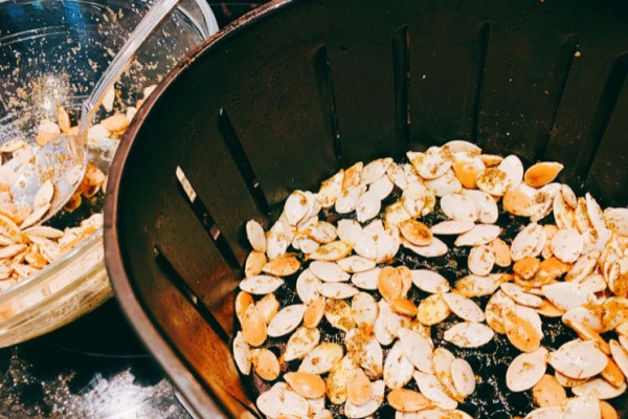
Longest visible extent of the white seed seen at x=578, y=359?
[A] 8.5 centimetres [B] 4.2 centimetres [C] 1.0 centimetres [D] 2.0 centimetres
D
Could you tell me how far apart the white seed seen at x=578, y=359 and the golden brown seed seen at x=407, y=400 really are?
[A] 3.1 centimetres [B] 5.9 centimetres
B
How far should the jaws open to grab the white seed seen at x=578, y=359?
[A] 2.6 centimetres [B] 1.3 centimetres
B
